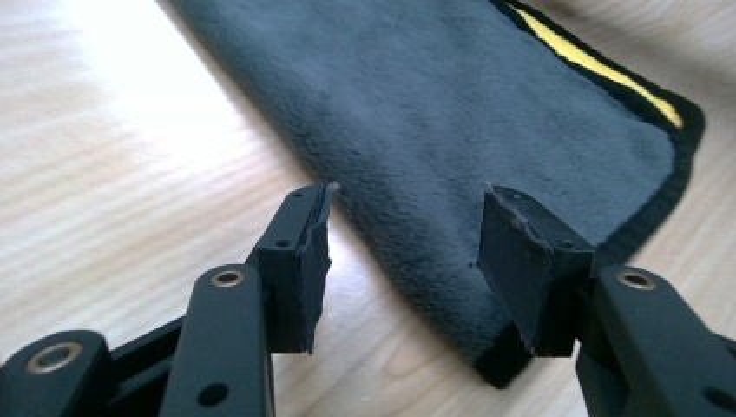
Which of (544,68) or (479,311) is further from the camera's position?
(544,68)

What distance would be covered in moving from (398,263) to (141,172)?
100 mm

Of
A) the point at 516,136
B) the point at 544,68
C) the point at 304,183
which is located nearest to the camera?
the point at 304,183

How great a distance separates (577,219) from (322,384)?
11.3 centimetres

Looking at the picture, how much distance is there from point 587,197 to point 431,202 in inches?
2.90

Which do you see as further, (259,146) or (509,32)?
(509,32)

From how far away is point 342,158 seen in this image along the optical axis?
14.6cm

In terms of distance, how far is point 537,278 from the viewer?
0.076 m

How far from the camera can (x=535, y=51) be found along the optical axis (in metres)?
0.214

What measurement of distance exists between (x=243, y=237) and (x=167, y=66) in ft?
0.331

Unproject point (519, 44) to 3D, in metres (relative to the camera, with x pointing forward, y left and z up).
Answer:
(0.215, -0.087, 0.094)

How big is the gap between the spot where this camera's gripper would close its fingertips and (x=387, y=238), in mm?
24

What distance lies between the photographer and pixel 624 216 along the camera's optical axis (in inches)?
6.15

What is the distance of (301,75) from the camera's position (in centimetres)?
17.1

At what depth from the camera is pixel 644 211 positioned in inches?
6.32

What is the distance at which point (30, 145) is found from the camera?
0.138 metres

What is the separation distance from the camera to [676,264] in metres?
0.151

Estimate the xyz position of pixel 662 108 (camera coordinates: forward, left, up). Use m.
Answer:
(0.199, -0.156, 0.053)

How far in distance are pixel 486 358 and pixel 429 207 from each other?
2.05 inches

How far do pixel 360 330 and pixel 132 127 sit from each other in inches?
4.72

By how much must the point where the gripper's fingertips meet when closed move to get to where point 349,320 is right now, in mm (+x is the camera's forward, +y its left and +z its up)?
(7, 16, -33)

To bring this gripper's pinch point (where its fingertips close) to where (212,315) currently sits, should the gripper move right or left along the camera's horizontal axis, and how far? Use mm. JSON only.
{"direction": "left", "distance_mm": 35}

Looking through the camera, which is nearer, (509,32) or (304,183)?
(304,183)

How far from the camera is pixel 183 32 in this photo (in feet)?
0.624

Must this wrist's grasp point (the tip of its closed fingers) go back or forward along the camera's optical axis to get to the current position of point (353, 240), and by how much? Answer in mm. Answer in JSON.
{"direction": "forward", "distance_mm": 24}

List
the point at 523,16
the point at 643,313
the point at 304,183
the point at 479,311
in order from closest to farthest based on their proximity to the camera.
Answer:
the point at 643,313 < the point at 479,311 < the point at 304,183 < the point at 523,16

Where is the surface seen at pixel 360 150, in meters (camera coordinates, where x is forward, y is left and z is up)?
(0.149, 0.003, 0.023)
